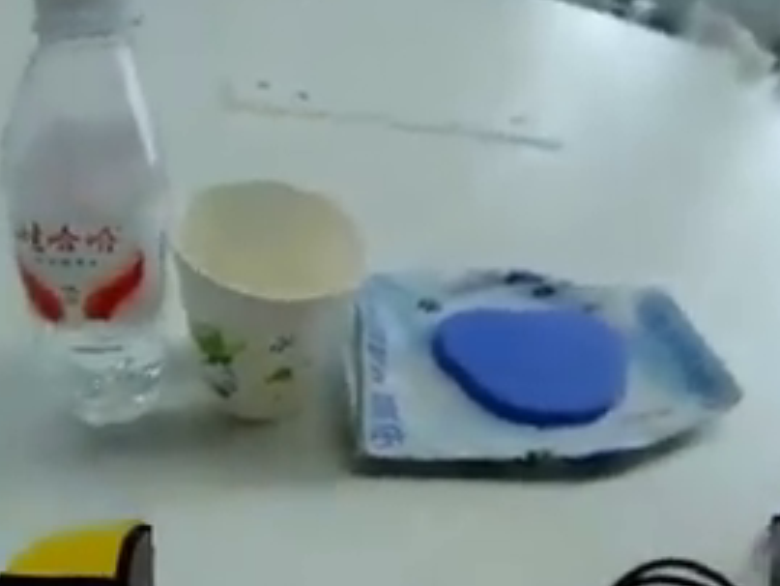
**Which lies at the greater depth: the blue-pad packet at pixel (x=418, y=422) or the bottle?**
the blue-pad packet

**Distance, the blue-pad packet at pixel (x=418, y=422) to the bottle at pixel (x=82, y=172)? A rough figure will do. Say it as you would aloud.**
seventeen centimetres

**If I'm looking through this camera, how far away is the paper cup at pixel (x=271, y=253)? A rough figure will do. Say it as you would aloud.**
twenty-four centimetres

